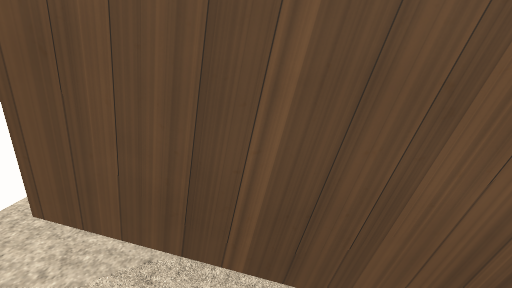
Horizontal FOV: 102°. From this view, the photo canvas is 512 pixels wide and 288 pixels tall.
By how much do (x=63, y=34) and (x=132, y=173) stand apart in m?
0.620

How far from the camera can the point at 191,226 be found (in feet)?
3.599

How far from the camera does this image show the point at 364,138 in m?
0.808

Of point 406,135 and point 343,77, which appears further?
point 406,135

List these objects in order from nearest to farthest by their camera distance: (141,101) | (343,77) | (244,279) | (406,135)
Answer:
(343,77)
(406,135)
(141,101)
(244,279)

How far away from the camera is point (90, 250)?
6.647ft

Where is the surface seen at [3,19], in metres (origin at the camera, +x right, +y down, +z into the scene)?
(-0.978, -0.482, 0.802)

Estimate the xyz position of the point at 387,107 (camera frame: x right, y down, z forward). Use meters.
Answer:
(0.479, -0.133, 0.755)

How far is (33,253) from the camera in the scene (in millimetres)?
1893

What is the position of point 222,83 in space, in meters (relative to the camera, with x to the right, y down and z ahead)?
(-0.128, -0.232, 0.794)

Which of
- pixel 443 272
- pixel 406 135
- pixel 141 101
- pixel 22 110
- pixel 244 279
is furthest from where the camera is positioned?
pixel 244 279

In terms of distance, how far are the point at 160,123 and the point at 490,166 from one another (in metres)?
1.321

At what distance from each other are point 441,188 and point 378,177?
0.253 metres

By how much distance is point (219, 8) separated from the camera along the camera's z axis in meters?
0.700

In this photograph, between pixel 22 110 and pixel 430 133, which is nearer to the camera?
pixel 430 133

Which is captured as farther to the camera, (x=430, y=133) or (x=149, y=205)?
(x=149, y=205)

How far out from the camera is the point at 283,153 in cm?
87.4

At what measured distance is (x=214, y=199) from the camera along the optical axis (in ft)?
3.315

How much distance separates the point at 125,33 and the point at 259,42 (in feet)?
1.642

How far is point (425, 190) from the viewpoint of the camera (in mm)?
860

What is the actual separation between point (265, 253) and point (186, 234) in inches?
17.27

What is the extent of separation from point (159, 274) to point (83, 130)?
5.425 feet

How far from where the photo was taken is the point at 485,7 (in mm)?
616
